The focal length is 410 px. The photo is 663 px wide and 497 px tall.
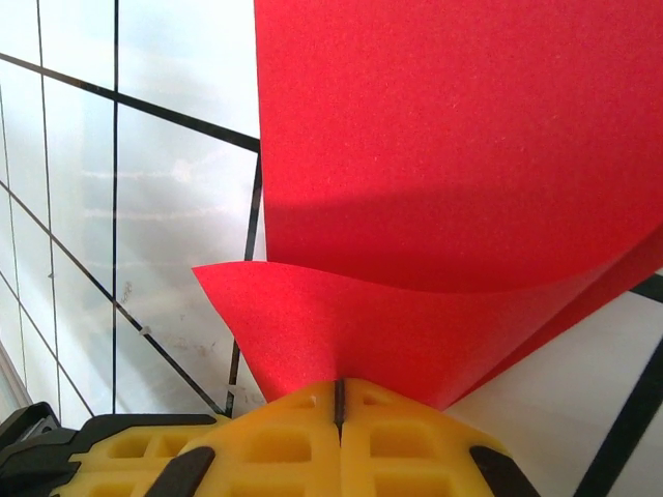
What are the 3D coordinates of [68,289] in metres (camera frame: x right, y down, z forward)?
(-0.166, 0.023, 0.257)

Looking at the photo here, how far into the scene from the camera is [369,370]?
9.0 cm

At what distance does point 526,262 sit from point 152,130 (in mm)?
143

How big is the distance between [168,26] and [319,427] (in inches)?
5.47

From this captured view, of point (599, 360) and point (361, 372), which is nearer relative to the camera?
point (599, 360)

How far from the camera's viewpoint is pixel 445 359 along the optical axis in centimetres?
7.9

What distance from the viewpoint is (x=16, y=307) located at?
1.222 feet

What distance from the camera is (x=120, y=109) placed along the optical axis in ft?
0.564

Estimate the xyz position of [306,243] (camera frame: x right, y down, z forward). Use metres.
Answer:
(-0.006, -0.002, 0.102)

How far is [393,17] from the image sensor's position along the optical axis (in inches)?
3.13

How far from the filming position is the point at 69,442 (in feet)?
0.387

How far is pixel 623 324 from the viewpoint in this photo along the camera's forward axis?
2.56 inches

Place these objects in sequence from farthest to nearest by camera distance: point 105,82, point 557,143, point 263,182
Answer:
point 105,82
point 263,182
point 557,143

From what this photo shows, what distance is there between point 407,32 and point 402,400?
70 mm

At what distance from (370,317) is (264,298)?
0.031 m

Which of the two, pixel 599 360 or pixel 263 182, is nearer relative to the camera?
pixel 599 360

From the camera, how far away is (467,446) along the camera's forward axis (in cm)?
6.2
